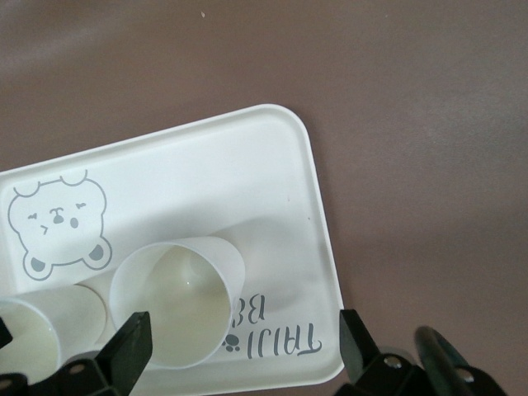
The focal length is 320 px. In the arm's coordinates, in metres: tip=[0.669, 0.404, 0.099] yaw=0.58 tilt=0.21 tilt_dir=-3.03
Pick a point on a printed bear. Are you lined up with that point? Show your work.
Printed bear: at (55, 220)
Going straight down, the gripper lands at: (273, 269)
Error right in the picture ≈ -0.203 m
Error up in the picture ≈ 0.039 m
Picture right, in the arm's axes = (cos(yaw), sin(yaw)) = (cos(0.58), sin(0.58)) = (0.836, 0.548)
Picture up, in the arm's axes = (-sin(yaw), cos(yaw)) = (-0.548, 0.836)
Move = error right * picture right + error up * picture up = -0.203 * (0.836, 0.548) + 0.039 * (-0.548, 0.836) = (-0.191, -0.079) m
Goal = tip + move = (0.669, 0.404) + (-0.191, -0.079) = (0.478, 0.325) m
Distance to move = sqrt((-0.191)^2 + (-0.079)^2) = 0.207 m
Lined up (within 0.02 m)? 0.207 >= 0.02, so no
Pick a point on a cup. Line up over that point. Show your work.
Cup: at (186, 280)
Going straight down, the gripper lands at: (273, 269)
Error right in the picture ≈ -0.074 m
Error up in the picture ≈ -0.011 m
Picture right, in the arm's axes = (cos(yaw), sin(yaw)) = (cos(0.58), sin(0.58)) = (0.836, 0.548)
Picture up, in the arm's axes = (-sin(yaw), cos(yaw)) = (-0.548, 0.836)
Move = error right * picture right + error up * picture up = -0.074 * (0.836, 0.548) + (-0.011) * (-0.548, 0.836) = (-0.056, -0.050) m
Goal = tip + move = (0.669, 0.404) + (-0.056, -0.050) = (0.613, 0.354) m
Distance to move = sqrt((-0.056)^2 + (-0.050)^2) = 0.075 m
Lined up to begin with (within 0.02 m)? 0.075 >= 0.02, so no
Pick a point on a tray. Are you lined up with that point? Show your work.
Tray: at (232, 176)
Going straight down, the gripper lands at: (273, 269)
Error right in the picture ≈ -0.033 m
Error up in the picture ≈ 0.076 m
Picture right, in the arm's axes = (cos(yaw), sin(yaw)) = (cos(0.58), sin(0.58)) = (0.836, 0.548)
Picture up, in the arm's axes = (-sin(yaw), cos(yaw)) = (-0.548, 0.836)
Move = error right * picture right + error up * picture up = -0.033 * (0.836, 0.548) + 0.076 * (-0.548, 0.836) = (-0.069, 0.045) m
Goal = tip + move = (0.669, 0.404) + (-0.069, 0.045) = (0.600, 0.449) m
Distance to move = sqrt((-0.069)^2 + 0.045^2) = 0.082 m
Lined up (within 0.02 m)? 0.082 >= 0.02, so no
